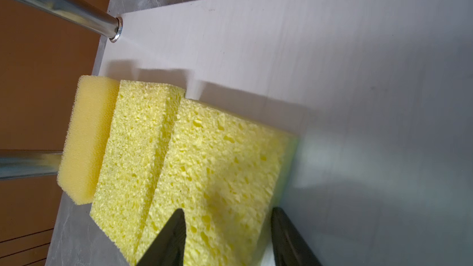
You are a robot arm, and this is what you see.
If something struck the thick yellow sponge at [87, 137] on its left as seen in the photo, would the thick yellow sponge at [87, 137] move toward the middle or the edge of the frame?
Answer: the middle
If the thick yellow sponge at [87, 137] were pushed directly toward the centre of the photo, which way would it move in the image, right or left?
Answer: right
